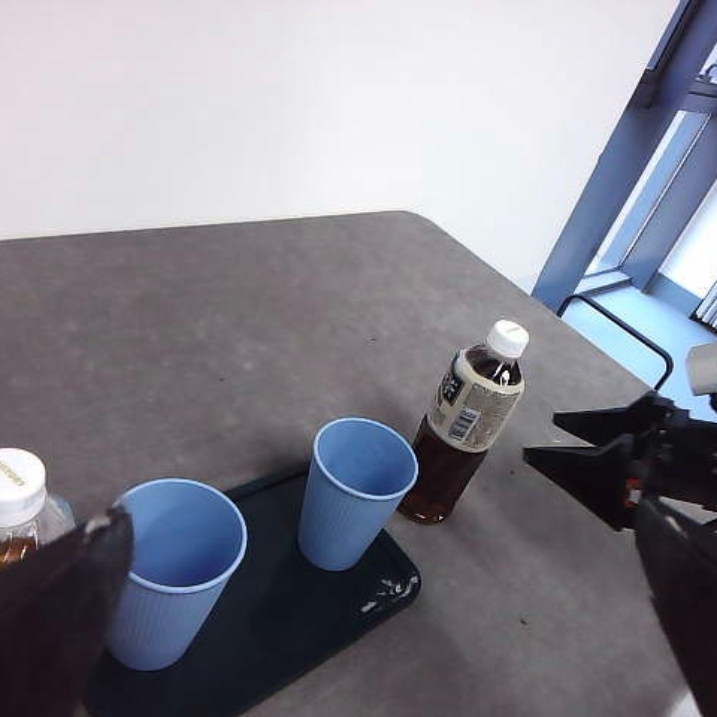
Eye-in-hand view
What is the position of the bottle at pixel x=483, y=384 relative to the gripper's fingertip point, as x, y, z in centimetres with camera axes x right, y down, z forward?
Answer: 7.8, -0.9, 42.8
